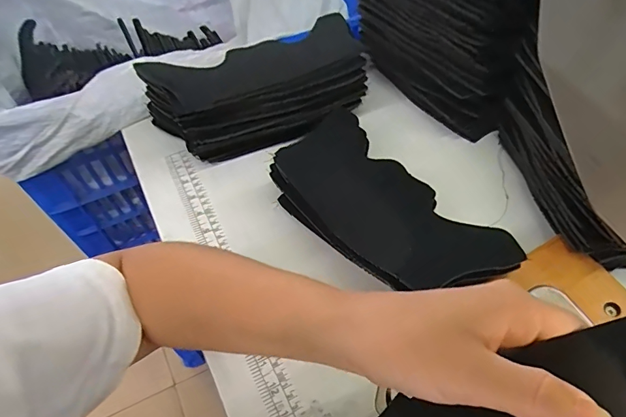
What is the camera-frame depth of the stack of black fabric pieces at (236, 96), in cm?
49.7
